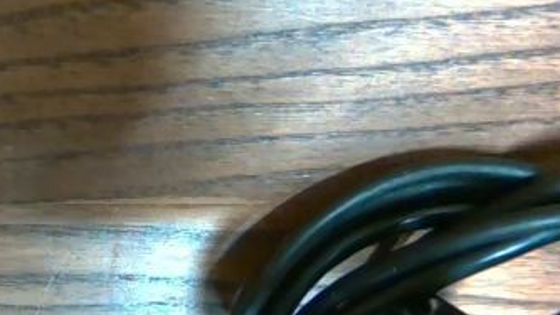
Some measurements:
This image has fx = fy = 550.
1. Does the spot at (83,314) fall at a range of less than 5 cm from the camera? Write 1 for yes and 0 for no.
0
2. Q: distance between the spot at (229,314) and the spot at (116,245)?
2.3 cm.
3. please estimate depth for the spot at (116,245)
9.3 cm.
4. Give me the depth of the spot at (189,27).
8.0 cm.
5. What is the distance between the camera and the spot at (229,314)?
9.8 cm.
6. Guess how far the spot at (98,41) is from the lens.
7.8 cm.
